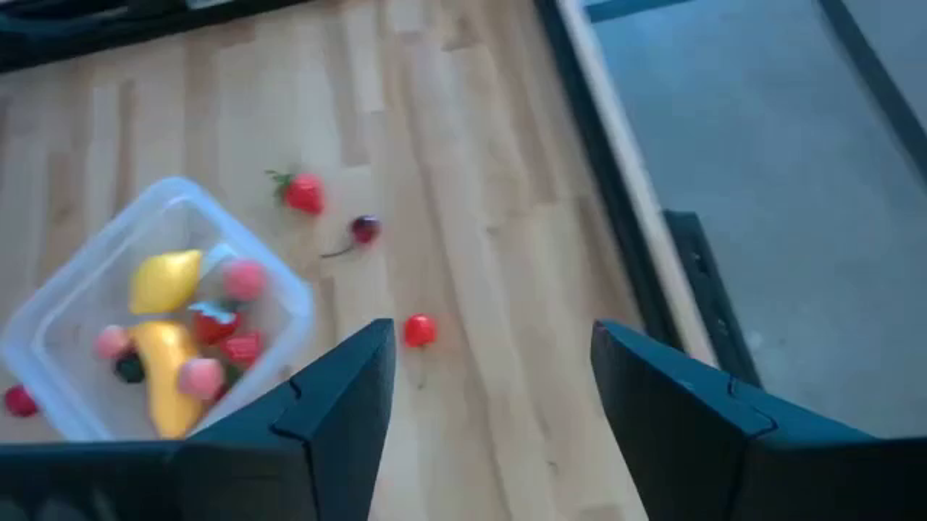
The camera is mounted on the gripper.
If the red strawberry near x=217, y=320 and the small red fruit near x=420, y=330 traded places in a tray, with the small red fruit near x=420, y=330 moving to where the red strawberry near x=217, y=320 is, which way in the image would the small red fruit near x=420, y=330 move, left or right?
a. left
b. right
-> a
Viewed from the camera, which direction does the small red fruit near x=420, y=330 move if it trades places with the red strawberry near x=217, y=320: right or left?
a. right
b. left
-> b
